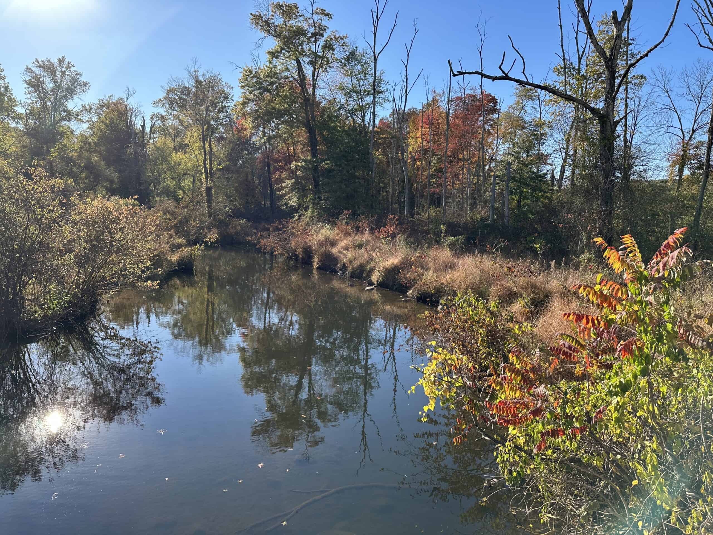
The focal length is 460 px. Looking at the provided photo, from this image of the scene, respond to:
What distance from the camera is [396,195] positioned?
106 feet

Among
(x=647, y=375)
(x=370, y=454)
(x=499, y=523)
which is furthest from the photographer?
(x=370, y=454)

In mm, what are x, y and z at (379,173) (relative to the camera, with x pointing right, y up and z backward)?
(1663, 6721, -32906)

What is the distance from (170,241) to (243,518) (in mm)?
17669

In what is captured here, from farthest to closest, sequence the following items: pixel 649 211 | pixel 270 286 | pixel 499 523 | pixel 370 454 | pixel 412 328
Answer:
pixel 270 286 > pixel 649 211 > pixel 412 328 > pixel 370 454 > pixel 499 523

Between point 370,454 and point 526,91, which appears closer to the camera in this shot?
point 370,454

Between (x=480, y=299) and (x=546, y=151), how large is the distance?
2023cm

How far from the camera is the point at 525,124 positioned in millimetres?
24203

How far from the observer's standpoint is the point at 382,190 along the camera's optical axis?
32938 millimetres

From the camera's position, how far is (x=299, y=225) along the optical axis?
25.5 meters

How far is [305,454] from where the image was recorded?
5727mm

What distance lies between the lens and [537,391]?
3402 mm

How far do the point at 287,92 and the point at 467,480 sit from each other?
87.0 feet

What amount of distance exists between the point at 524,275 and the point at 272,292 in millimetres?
9106

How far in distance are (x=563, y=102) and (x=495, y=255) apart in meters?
10.6

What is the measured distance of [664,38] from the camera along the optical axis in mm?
8375

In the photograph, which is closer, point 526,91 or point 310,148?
point 526,91

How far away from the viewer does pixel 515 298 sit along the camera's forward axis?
10.5 metres

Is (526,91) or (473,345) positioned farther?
(526,91)

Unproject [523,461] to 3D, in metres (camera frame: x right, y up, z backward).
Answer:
(1.45, -1.69, -4.01)

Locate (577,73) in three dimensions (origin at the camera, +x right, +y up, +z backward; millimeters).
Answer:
(9435, 8304, -19672)

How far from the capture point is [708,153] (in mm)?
15391

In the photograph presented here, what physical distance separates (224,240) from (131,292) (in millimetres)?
16198
